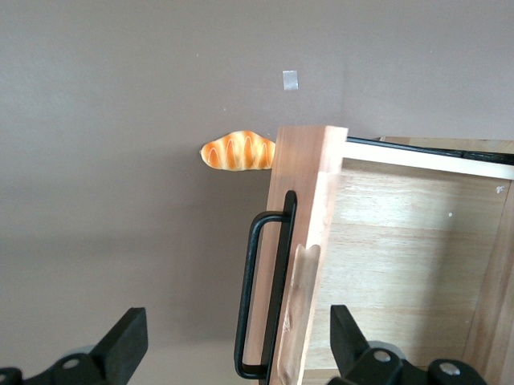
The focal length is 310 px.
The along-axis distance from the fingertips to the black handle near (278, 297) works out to 9.8 cm.
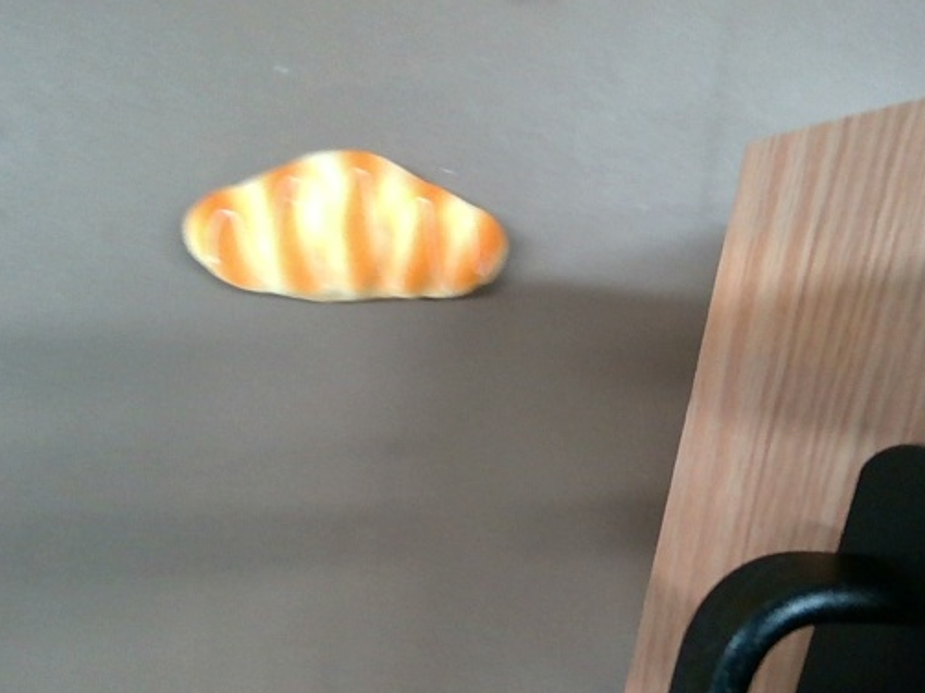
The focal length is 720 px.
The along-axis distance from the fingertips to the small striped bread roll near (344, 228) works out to 15.4 cm.
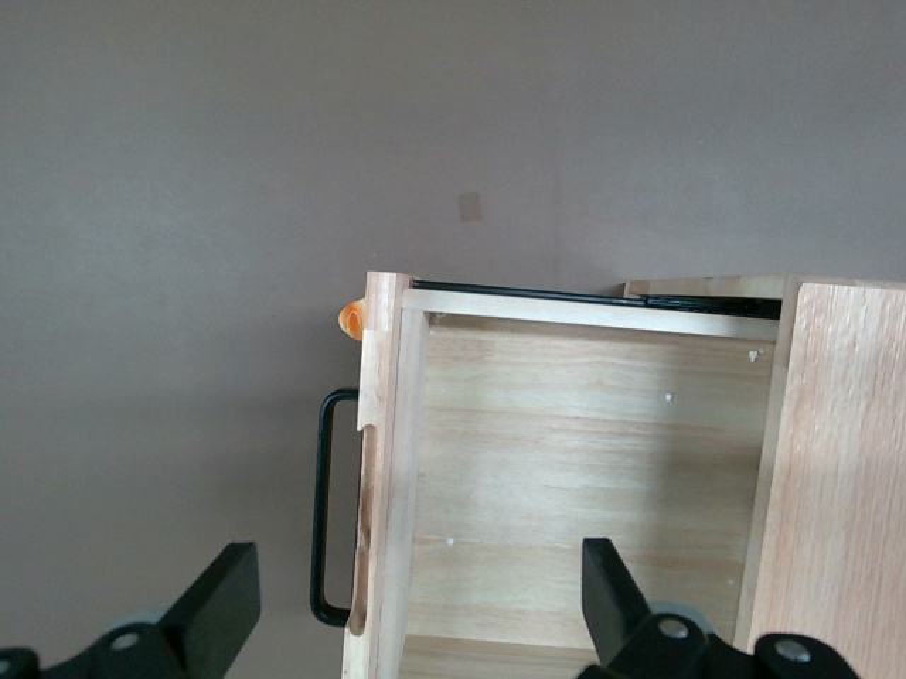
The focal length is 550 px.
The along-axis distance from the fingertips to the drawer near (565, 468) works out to 23.9 cm.
